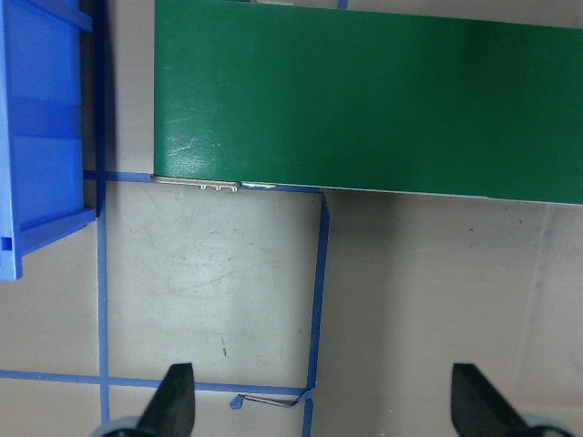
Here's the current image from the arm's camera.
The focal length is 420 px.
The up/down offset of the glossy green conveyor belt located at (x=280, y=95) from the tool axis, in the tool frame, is 5.6 inches up.
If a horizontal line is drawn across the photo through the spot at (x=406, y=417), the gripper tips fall above it.
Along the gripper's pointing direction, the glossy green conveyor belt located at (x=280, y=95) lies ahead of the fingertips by 8.9 inches.
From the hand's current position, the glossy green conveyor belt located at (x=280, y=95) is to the left.
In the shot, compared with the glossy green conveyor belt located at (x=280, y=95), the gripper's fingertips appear lower.
